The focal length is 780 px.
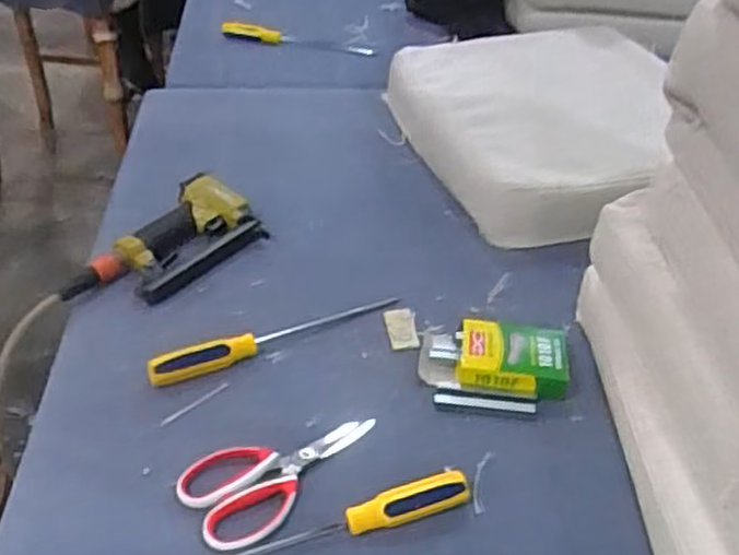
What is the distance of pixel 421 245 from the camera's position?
3.354 feet

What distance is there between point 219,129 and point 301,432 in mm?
670

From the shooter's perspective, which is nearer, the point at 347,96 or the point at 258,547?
the point at 258,547

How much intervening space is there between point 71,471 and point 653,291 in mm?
593

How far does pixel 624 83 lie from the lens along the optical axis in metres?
1.18

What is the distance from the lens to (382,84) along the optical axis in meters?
1.45

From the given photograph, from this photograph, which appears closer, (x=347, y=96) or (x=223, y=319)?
(x=223, y=319)

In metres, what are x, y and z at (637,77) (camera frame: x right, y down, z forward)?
(0.406, -0.303, 1.179)

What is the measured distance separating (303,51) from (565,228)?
0.78 metres

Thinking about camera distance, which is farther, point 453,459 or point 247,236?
point 247,236

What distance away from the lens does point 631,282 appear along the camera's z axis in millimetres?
804

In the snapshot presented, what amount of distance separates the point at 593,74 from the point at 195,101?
0.67 m

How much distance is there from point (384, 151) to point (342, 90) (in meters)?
0.30

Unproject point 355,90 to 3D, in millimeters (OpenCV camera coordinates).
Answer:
(-25, -347, 1442)

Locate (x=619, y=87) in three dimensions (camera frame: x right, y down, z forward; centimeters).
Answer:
(37.5, -28.5, 117.1)

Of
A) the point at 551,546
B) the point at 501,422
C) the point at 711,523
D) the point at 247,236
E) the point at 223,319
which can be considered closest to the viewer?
the point at 711,523

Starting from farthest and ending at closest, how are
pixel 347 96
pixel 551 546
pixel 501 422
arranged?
pixel 347 96 > pixel 501 422 > pixel 551 546

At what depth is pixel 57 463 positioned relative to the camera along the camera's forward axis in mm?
758

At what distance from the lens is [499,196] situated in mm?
1021

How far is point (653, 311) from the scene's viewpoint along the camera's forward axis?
0.77 metres

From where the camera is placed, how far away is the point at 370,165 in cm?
119.2

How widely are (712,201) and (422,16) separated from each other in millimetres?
1129

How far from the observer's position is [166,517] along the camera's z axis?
0.70 m
